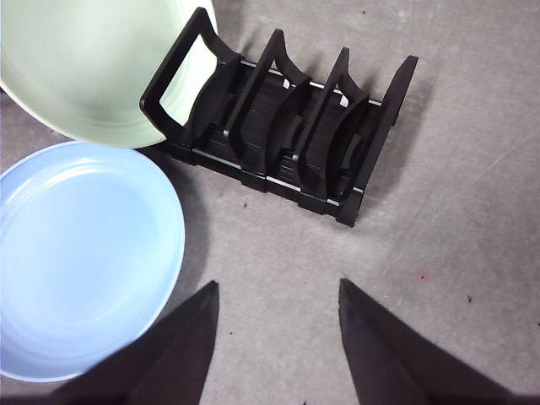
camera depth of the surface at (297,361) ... 29 centimetres
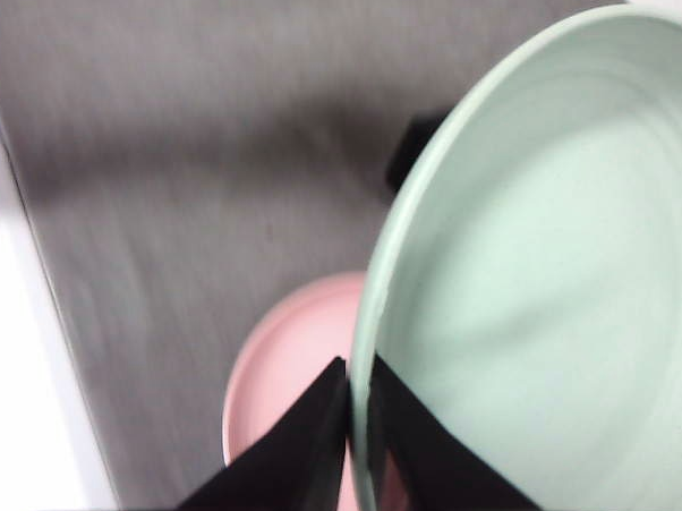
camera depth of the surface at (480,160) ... 15 centimetres
